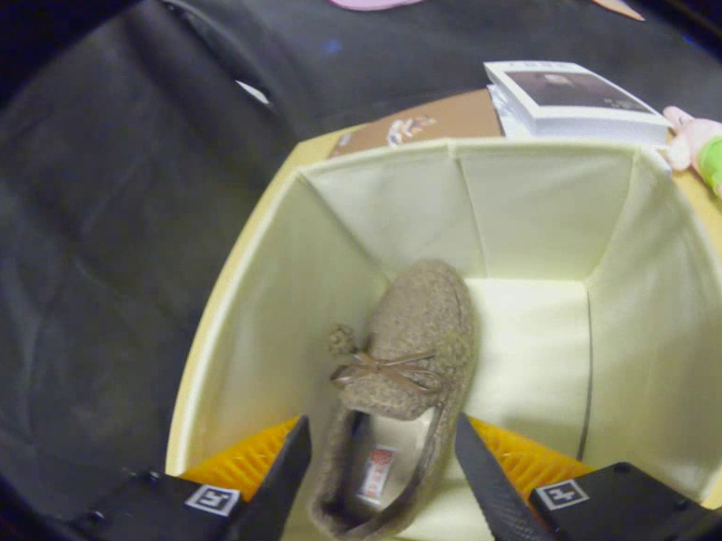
Depth difference? the surface at (344, 209) vs. the open storage box at (250, 266).

0.060 metres

Estimate the distance between the camera and the surface at (305, 335).

0.179 metres

Would the surface at (438, 121) be farther from the viewpoint than the surface at (486, 349)? True or false?

True

Can you tell me which is farther away, the surface at (303, 118) or the surface at (576, 283)?

The surface at (303, 118)

